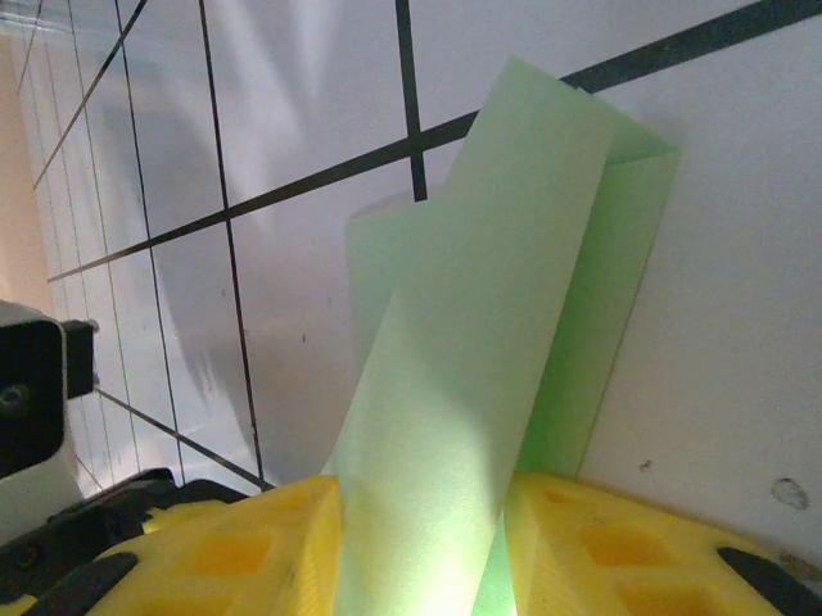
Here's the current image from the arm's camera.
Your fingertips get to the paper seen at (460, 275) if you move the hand 0.6cm to the right, 4.1cm up and 0.8cm forward.
